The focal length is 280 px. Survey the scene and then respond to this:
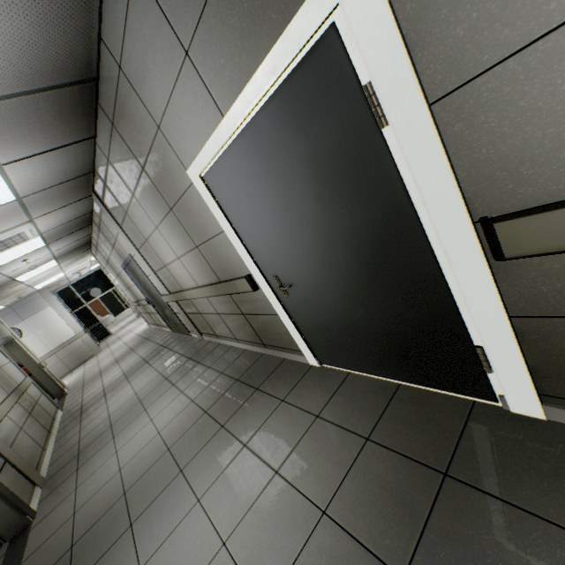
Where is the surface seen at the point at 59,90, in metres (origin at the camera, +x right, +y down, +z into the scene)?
(-1.87, -1.61, 2.38)

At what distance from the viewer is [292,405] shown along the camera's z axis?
2564mm

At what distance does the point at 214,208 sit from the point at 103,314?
2857 centimetres

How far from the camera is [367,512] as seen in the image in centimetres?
151

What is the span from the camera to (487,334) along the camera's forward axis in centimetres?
138

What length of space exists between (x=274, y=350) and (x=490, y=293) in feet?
8.35

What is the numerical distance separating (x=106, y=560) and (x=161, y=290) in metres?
4.38

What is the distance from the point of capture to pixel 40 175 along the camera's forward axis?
134 inches

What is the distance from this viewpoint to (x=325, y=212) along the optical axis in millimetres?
1643

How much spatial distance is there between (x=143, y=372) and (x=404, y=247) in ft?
20.1

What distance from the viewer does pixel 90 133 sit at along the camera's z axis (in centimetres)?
321

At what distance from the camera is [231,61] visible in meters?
1.49

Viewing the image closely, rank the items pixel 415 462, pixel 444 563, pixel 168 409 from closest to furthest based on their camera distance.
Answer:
pixel 444 563 < pixel 415 462 < pixel 168 409

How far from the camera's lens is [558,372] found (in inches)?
50.6

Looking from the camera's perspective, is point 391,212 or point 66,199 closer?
point 391,212

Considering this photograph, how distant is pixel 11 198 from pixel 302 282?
391cm

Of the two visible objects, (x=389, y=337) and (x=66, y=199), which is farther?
(x=66, y=199)

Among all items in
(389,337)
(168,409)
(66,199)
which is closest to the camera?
(389,337)

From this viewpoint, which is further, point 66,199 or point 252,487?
point 66,199

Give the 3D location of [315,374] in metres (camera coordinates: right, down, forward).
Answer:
(0.33, 0.91, 2.78)

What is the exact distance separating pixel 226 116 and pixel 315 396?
7.41ft

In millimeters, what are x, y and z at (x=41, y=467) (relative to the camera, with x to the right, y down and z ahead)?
(-3556, 2734, 4176)

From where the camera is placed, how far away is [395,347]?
1.92 m
